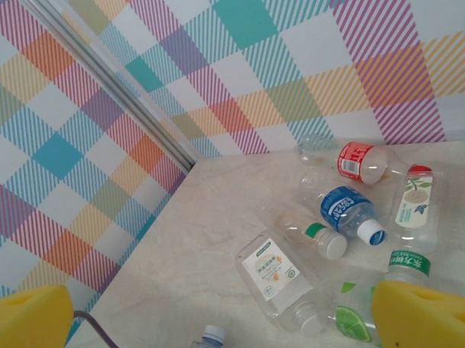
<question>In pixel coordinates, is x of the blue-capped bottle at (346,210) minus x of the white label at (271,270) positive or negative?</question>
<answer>positive</answer>
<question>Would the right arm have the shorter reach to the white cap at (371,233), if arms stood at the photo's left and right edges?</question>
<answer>yes</answer>
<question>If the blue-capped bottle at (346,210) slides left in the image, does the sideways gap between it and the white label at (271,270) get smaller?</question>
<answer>yes</answer>
